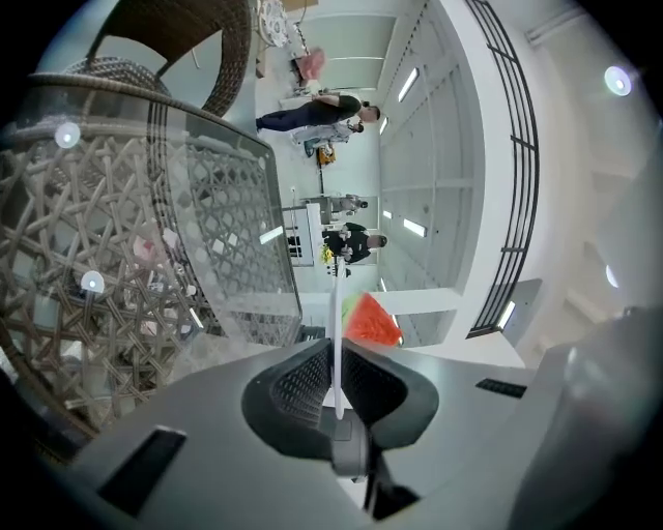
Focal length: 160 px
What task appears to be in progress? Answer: The gripper appears to be carrying or serving a piece of watermelon on a plate.
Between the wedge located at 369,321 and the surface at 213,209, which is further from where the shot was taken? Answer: the surface at 213,209
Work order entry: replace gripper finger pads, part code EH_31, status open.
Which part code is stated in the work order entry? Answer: EH_31
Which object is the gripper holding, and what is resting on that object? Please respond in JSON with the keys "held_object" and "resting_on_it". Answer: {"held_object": "white plate", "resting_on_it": "piece of watermelon"}
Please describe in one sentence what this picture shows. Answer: A sideways fisheye view shows a gripper beside a glass-topped wicker table and a wicker chair, with several people standing in a bright, white interior in the background.
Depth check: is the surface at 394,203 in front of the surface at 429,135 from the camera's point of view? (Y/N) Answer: N
